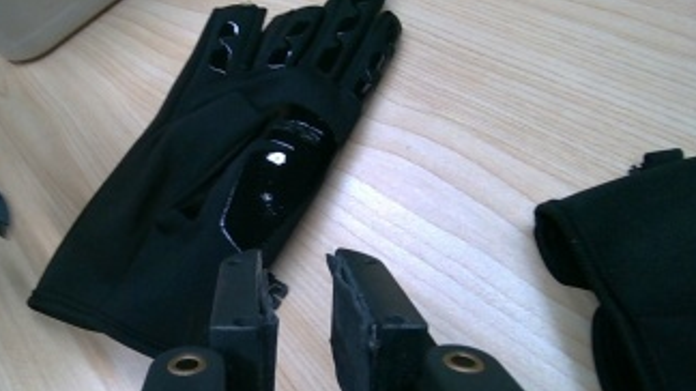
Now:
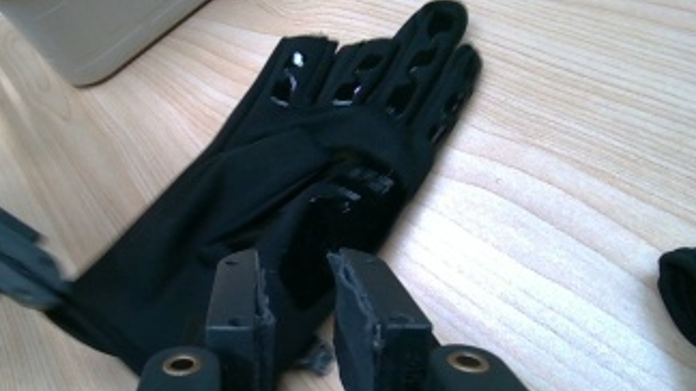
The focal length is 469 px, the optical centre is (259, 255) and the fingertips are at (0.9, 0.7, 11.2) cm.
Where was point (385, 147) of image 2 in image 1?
[315, 101]
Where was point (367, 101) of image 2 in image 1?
[298, 63]
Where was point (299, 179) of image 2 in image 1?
[241, 139]
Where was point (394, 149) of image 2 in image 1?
[323, 102]
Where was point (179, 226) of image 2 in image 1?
[138, 198]
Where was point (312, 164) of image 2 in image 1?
[251, 123]
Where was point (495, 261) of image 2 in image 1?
[403, 218]
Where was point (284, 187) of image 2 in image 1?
[228, 150]
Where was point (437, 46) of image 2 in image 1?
[360, 13]
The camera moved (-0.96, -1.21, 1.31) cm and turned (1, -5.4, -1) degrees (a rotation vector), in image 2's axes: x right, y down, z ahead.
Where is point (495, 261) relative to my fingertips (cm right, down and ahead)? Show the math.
Match in image 1: (403, 218)
Lens distortion: small
Corrected for the turn = (403, 218) rotated by (-1, 5.4, 1) degrees = (453, 228)
Shift in x = 453 − 495 = -42 px
Pixels from centre = 453 − 259 = 194 px
Depth = (focal length × move right − pixels from centre × move ahead) ÷ shift = (469 × (-0.96) − 194 × 1.31) ÷ (-42) = (-450.24 − 254.14) ÷ (-42) = -704.38 ÷ (-42) = 16.8 cm
Right of the camera = (x − centre x) × depth ÷ focal length = (495 − 259) × 16.8 ÷ 469 = 8.5 cm
Down from the camera = (y − centre y) × depth ÷ focal length = (261 − 255) × 16.8 ÷ 469 = 0.2 cm
From the fingertips = (right, down, depth) − fingertips = (8.5, 0.2, 16.8) − (0.9, 0.7, 11.2) = (7.6, -0.5, 5.6) cm
Between the fingers? no
